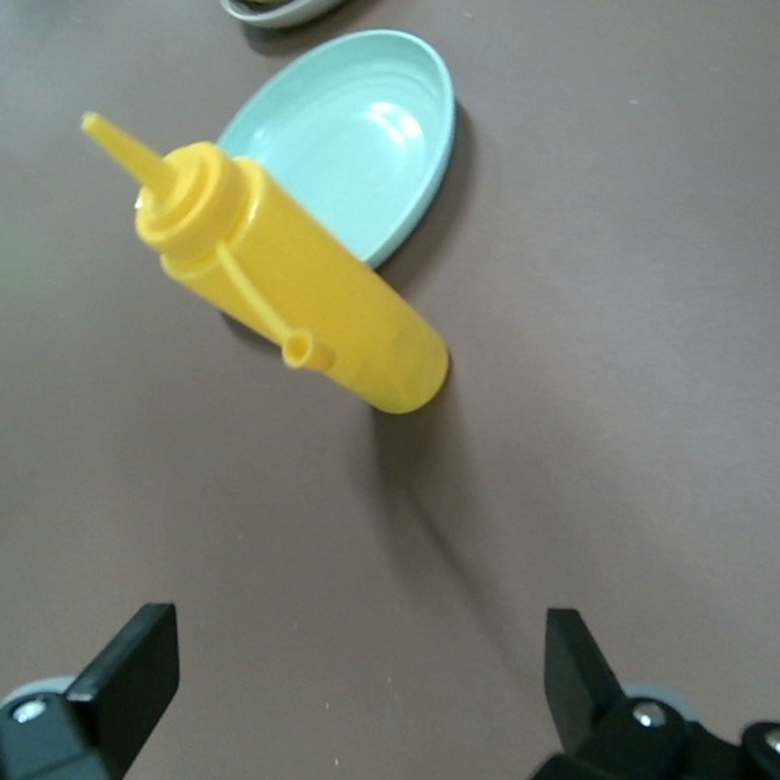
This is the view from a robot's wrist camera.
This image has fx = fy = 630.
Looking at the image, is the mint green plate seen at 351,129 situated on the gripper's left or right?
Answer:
Easy: left.
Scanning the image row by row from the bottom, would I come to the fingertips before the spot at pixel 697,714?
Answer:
No.
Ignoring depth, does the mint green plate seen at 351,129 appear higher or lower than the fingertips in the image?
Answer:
The mint green plate seen at 351,129 is higher in the image.
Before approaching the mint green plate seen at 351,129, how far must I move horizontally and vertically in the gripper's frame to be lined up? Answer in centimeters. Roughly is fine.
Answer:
Shift 2 cm left and 20 cm up.
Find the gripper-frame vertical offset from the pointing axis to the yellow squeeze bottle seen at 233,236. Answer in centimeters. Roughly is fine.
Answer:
It's 10 cm up in the gripper's frame.
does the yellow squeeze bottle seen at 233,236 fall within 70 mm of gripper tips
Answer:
no
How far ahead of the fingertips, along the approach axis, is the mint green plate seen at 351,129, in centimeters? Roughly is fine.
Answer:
That'd be 26 cm.
